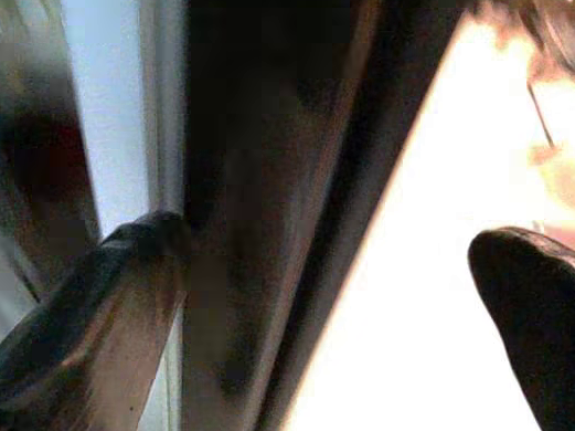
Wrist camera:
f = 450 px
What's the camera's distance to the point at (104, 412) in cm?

About 6.3 cm.

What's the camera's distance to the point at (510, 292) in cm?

About 8.8 cm.

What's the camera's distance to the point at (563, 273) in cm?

About 7.1 cm.

